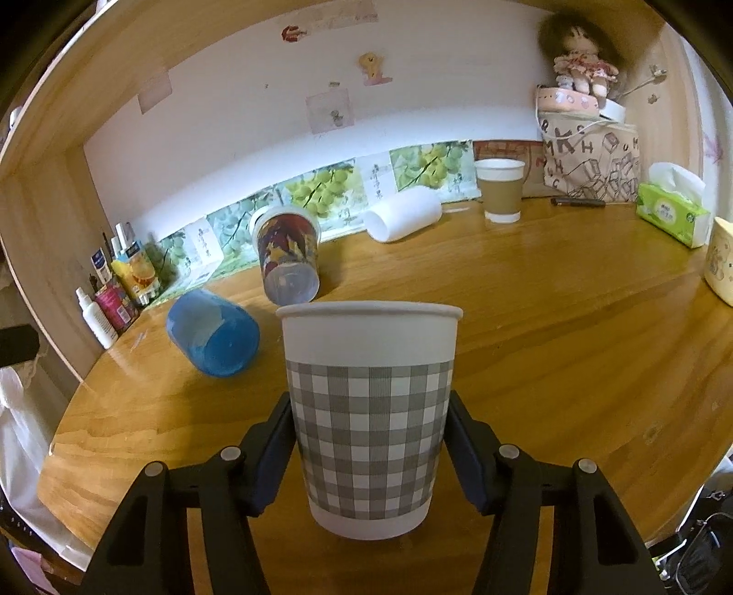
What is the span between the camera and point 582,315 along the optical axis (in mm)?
184

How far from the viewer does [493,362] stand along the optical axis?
17.7 centimetres

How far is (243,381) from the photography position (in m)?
0.219

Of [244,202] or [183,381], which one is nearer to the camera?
[183,381]

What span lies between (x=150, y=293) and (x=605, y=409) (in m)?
0.701

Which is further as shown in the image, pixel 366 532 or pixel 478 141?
pixel 478 141

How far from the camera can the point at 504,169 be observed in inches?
11.43

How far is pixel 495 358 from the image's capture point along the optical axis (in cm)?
17.9

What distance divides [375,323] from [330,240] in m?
0.373

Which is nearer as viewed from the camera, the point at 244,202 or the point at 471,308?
the point at 471,308

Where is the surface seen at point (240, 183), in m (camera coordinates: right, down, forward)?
(-0.239, -0.258, 0.433)

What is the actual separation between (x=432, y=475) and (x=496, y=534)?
0.048 metres

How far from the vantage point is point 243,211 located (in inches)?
18.34

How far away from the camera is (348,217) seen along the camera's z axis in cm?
49.6

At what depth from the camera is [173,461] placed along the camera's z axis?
0.535ft

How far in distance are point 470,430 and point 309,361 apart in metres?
0.057

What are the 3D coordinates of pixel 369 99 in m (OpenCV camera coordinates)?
(-0.002, -0.378, 0.367)

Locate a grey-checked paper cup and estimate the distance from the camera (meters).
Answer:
[369,412], 0.078 meters
